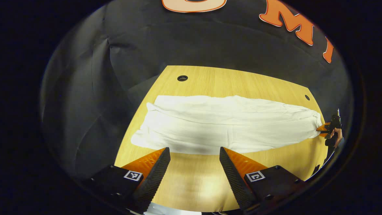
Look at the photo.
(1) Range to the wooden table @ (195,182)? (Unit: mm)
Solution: 197
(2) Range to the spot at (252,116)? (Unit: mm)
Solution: 292
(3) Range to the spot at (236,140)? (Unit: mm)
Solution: 252
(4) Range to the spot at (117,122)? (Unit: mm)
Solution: 535
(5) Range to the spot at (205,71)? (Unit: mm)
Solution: 492
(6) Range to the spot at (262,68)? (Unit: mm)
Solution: 456
